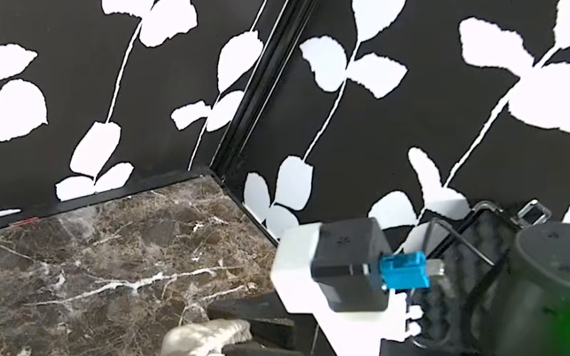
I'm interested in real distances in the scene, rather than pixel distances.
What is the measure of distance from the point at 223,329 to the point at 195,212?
1.629 ft

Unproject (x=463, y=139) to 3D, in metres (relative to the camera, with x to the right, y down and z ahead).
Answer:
(0.225, -0.042, 0.721)

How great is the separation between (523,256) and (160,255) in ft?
1.69

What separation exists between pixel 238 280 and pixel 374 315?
20.06 inches

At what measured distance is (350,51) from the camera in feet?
2.59

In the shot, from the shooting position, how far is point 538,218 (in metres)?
0.68

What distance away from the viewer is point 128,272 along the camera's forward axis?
0.61 m

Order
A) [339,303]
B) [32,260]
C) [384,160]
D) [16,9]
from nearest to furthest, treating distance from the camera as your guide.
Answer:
[339,303] < [16,9] < [32,260] < [384,160]

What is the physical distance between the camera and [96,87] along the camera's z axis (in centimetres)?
59.9

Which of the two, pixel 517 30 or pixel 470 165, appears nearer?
pixel 517 30

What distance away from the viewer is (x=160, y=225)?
2.337 feet

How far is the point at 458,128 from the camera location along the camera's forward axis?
724 millimetres

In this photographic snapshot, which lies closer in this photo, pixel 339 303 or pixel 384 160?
pixel 339 303

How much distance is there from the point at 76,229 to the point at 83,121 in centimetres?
13.9

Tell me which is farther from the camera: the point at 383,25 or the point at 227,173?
the point at 227,173

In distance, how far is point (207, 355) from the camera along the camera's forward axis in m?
0.27

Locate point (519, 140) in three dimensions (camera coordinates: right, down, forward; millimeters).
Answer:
(276, -37, 686)

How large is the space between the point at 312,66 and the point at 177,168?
27.8cm

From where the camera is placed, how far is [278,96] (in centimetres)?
87.4

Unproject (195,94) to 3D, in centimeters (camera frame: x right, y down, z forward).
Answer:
(-14.7, -12.3, 76.9)

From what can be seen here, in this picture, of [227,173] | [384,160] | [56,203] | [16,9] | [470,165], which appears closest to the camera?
[16,9]

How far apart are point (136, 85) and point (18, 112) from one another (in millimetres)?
175

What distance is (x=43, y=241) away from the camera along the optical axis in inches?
22.54
